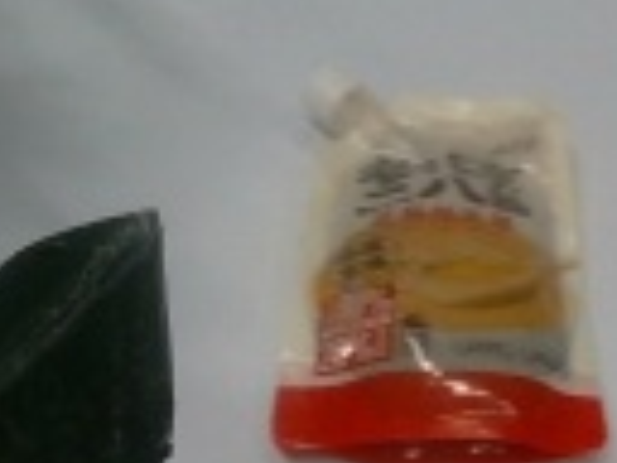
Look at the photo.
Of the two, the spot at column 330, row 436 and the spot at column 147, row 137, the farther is the spot at column 147, row 137.
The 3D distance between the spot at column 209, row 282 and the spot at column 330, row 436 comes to 8.3 centimeters.
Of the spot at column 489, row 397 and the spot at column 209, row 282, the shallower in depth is the spot at column 489, row 397.
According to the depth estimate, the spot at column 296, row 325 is 32.0 centimeters from the camera.
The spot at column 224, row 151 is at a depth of 39.5 centimeters.
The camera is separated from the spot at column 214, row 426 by 29.9 centimeters.
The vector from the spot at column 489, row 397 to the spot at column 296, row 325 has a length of 6.9 centimeters.
